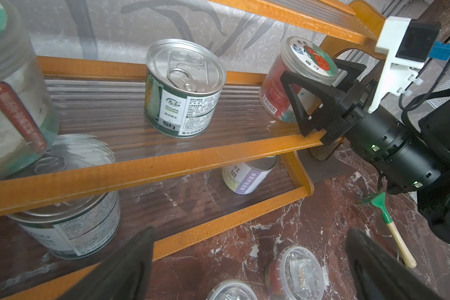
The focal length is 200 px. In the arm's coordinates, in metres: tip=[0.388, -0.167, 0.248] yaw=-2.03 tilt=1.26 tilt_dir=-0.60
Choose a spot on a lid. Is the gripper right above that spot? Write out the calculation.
Lid: at (312, 56)
Spot straight below the gripper: (176, 296)
Gap right in the picture ≈ 0.090 m
Gap up in the picture ≈ 0.217 m
Picture right, in the arm's axes = (cos(yaw), sin(yaw)) = (cos(-2.03), sin(-2.03)) = (-0.443, -0.896)
Picture up, in the arm's axes = (-sin(yaw), cos(yaw)) = (0.896, -0.443)
Move = gap right × picture right + gap up × picture up = 0.090 × (-0.443, -0.896) + 0.217 × (0.896, -0.443) = (0.155, -0.177) m
New position = tip + move = (0.388, -0.167) + (0.155, -0.177) = (0.543, -0.344) m
Distance to move = √(0.155² + (-0.177)²) = 0.235 m
Lined up (within 0.02 m)? 0.235 ≥ 0.02, so no
